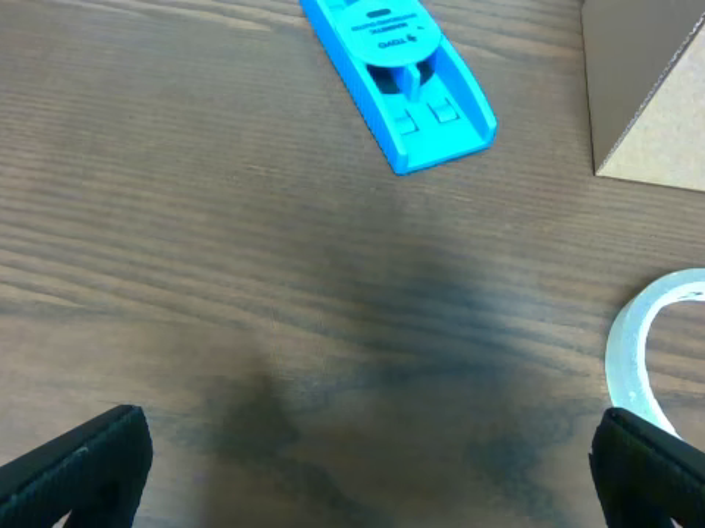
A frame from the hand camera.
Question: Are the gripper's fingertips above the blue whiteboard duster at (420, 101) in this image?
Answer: No.

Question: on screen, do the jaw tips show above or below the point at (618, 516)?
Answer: The jaw tips appear above the point at (618, 516) in the picture.

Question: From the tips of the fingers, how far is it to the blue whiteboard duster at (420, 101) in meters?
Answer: 0.185 m, roughly.

